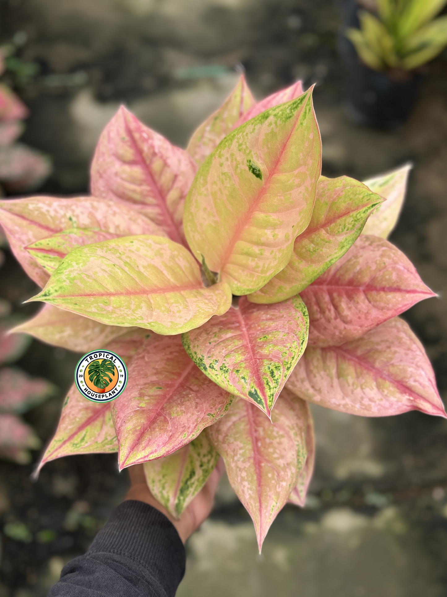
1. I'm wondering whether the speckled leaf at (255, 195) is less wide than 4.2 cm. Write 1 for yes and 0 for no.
0
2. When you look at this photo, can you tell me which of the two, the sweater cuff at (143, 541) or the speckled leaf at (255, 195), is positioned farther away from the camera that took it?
the sweater cuff
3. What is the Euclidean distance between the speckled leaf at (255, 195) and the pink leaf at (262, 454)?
23 cm
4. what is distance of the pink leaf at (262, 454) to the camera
61 cm
